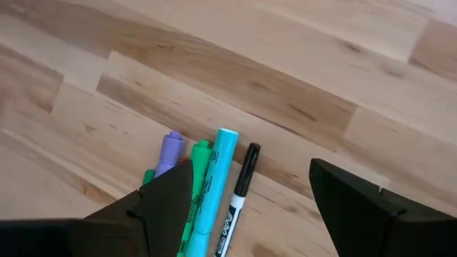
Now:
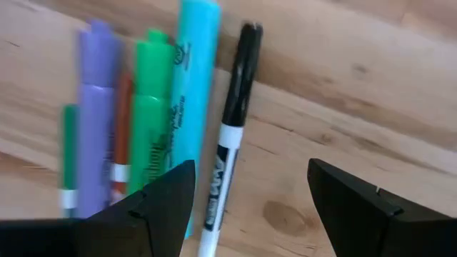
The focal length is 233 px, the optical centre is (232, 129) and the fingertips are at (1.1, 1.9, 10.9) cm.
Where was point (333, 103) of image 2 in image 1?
[298, 189]
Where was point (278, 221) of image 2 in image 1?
[261, 255]
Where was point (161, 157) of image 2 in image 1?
[194, 207]
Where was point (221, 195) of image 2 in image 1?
[228, 235]
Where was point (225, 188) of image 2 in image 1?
[231, 231]
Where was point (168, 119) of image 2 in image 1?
[202, 187]
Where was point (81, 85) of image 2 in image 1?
[159, 162]
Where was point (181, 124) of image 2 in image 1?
[209, 190]
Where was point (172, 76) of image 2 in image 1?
[208, 165]
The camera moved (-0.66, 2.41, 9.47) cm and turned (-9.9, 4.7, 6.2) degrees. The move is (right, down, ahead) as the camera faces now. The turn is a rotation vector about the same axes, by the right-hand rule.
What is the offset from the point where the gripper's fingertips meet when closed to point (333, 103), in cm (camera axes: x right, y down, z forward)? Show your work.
In image 1: (298, 189)
Lens distortion: small
With the camera's turn undone = (298, 189) rotated by (9.9, -4.7, -6.2) degrees = (280, 141)
Shift in x = 280 - 333 = -53 px
Pixels from centre = 280 - 232 = 48 px
Depth = (focal length · move right - pixels from centre · move ahead) / shift = (233 · (-0.66) - 48 · 9.47) / (-53) = (-153.78 - 454.56) / (-53) = -608.34 / (-53) = 11.5 cm
Right of the camera = (x - centre x) · depth / focal length = (333 - 232) · 11.5 / 233 = 5.0 cm
Down from the camera = (y - centre y) · depth / focal length = (103 - 129) · 11.5 / 233 = -1.3 cm
Offset = (right, down, depth) - fingertips = (5.0, -1.3, 11.5) - (1.1, 1.9, 10.9) = (3.9, -3.2, 0.6) cm
Between the fingers? no
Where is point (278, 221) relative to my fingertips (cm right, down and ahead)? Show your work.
In image 1: (261, 255)
Lens distortion: small
With the camera's turn undone = (261, 255) rotated by (9.9, -4.7, -6.2) degrees = (251, 204)
Shift in x = 251 - 278 = -27 px
Pixels from centre = 251 - 232 = 19 px
Depth = (focal length · move right - pixels from centre · move ahead) / shift = (233 · (-0.66) - 19 · 9.47) / (-27) = (-153.78 - 179.93) / (-27) = -333.71 / (-27) = 12.4 cm
Right of the camera = (x - centre x) · depth / focal length = (278 - 232) · 12.4 / 233 = 2.4 cm
Down from the camera = (y - centre y) · depth / focal length = (221 - 129) · 12.4 / 233 = 4.9 cm
Offset = (right, down, depth) - fingertips = (2.4, 4.9, 12.4) - (1.1, 1.9, 10.9) = (1.3, 3.0, 1.5) cm
Between the fingers? no
